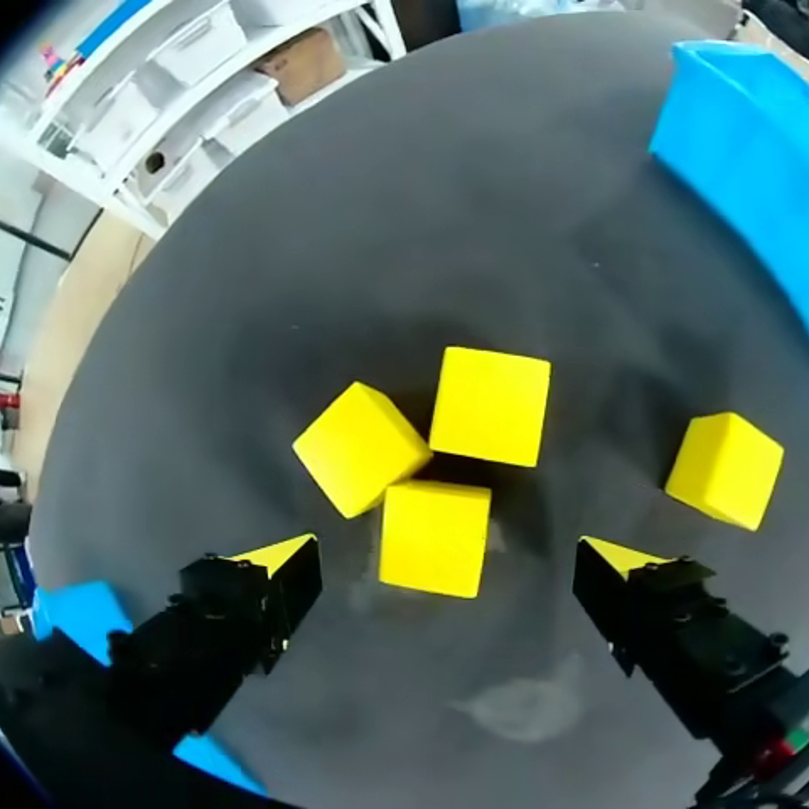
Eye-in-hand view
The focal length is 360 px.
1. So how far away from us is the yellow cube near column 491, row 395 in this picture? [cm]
9.9 centimeters
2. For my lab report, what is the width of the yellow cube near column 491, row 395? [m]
0.030 meters
